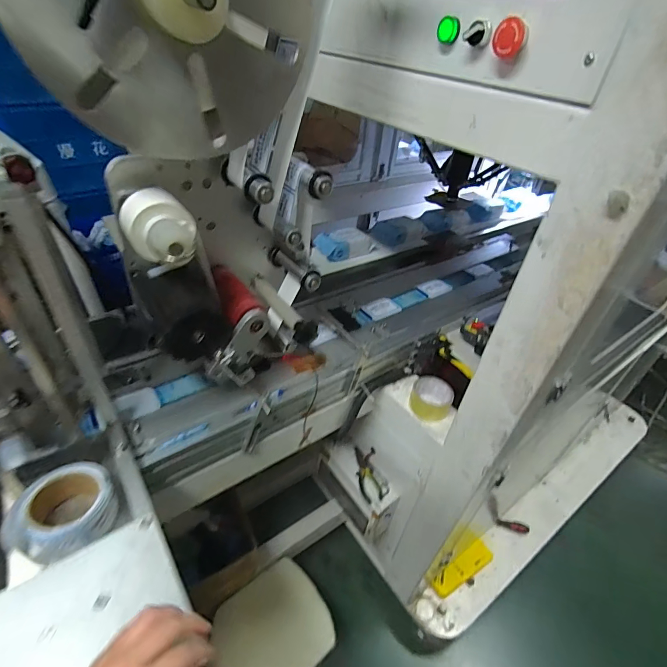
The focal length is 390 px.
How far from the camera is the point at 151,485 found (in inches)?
24.71

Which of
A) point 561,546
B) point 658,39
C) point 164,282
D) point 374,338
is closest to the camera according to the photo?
point 658,39

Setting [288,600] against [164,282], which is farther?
[288,600]

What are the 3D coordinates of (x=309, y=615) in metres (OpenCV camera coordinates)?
(-0.066, 0.765, 1.053)

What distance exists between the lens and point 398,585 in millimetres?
1132

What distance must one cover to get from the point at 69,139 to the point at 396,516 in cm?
229.2

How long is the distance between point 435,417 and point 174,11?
761 mm

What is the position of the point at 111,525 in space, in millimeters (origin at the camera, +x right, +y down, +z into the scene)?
(-290, 250, 506)

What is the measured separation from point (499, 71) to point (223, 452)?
2.310 ft

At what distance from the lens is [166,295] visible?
0.560 metres

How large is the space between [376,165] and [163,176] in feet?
4.099

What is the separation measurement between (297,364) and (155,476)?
12.45 inches

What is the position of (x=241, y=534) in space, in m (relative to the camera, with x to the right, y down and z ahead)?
(-0.259, 0.564, 1.089)

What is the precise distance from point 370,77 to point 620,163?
1.475ft

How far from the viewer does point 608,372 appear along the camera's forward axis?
1110mm

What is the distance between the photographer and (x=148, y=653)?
1.059 feet

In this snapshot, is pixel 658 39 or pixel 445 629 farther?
pixel 445 629

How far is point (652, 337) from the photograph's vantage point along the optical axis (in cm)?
103.7

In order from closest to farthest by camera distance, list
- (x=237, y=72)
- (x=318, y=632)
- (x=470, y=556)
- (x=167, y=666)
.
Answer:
(x=167, y=666), (x=237, y=72), (x=318, y=632), (x=470, y=556)

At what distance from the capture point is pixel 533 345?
553mm

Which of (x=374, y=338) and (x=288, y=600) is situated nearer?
(x=374, y=338)

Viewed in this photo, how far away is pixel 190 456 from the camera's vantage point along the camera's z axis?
0.655 metres

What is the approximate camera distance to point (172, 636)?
1.113ft
